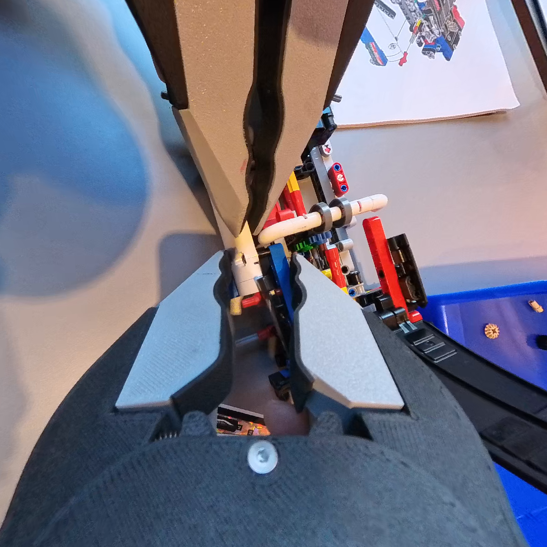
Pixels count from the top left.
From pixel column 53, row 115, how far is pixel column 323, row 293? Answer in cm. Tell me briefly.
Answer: I get 21.2 cm.
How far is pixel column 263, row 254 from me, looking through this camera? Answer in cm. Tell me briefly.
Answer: Close to 14.5 cm.
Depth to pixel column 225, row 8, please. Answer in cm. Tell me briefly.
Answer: Maybe 7.7 cm.
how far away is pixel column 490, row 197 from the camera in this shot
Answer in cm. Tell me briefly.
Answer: It's roughly 25.0 cm from the lens.
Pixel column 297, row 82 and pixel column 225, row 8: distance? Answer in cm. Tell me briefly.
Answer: Approximately 3.4 cm.
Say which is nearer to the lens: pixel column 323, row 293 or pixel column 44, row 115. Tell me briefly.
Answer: I'd say pixel column 323, row 293.
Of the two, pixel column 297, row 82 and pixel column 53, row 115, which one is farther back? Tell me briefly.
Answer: Pixel column 53, row 115, by depth.
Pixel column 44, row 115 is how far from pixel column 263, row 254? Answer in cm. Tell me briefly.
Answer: That's roughly 17.5 cm.
